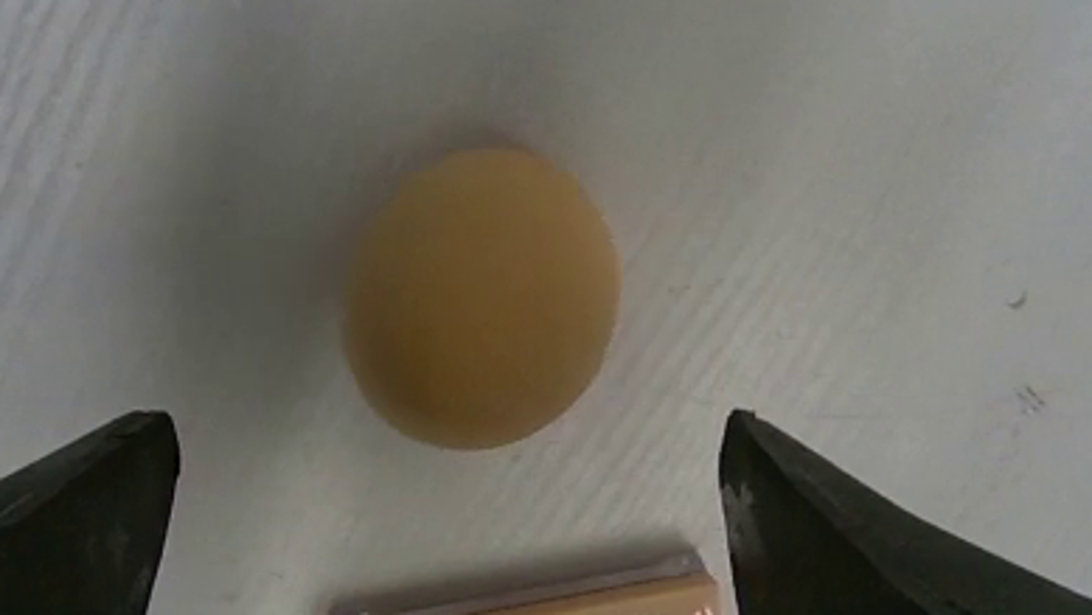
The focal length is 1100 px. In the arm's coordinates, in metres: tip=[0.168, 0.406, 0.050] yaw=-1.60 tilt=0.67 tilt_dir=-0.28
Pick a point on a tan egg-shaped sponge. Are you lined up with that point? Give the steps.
Tan egg-shaped sponge: at (484, 270)
Going straight down, the gripper lands at: (432, 421)
Offset right in the picture ≈ 0.006 m
Offset up in the picture ≈ 0.022 m
Picture right, in the arm's axes = (cos(yaw), sin(yaw)) = (cos(-1.60), sin(-1.60)) = (-0.029, -1.000)
Picture up, in the arm's axes = (-sin(yaw), cos(yaw)) = (1.000, -0.029)
Move = offset right × picture right + offset up × picture up = 0.006 × (-0.029, -1.000) + 0.022 × (1.000, -0.029) = (0.022, -0.007) m
Goal = tip + move = (0.168, 0.406) + (0.022, -0.007) = (0.190, 0.399) m
Distance to move = √(0.022² + (-0.007)²) = 0.023 m
Lined up (within 0.02 m)? 0.023 ≥ 0.02, so no
